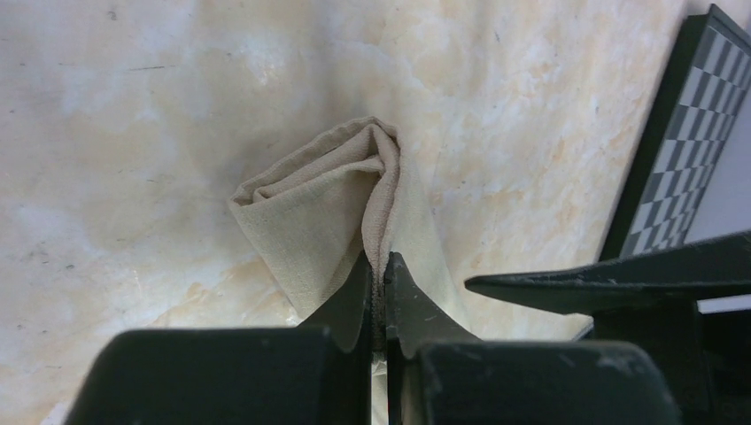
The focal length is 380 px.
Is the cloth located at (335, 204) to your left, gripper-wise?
yep
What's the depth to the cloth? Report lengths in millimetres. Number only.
152
